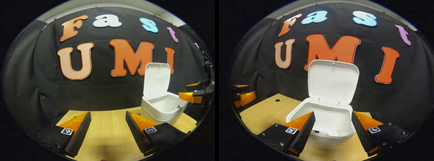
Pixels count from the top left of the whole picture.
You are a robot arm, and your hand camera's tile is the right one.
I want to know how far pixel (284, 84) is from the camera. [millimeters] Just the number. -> 666
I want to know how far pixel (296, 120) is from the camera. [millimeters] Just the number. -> 99
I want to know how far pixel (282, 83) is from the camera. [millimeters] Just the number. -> 674
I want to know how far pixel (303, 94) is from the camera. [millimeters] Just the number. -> 634
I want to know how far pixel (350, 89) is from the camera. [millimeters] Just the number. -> 265
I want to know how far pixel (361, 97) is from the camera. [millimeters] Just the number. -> 497
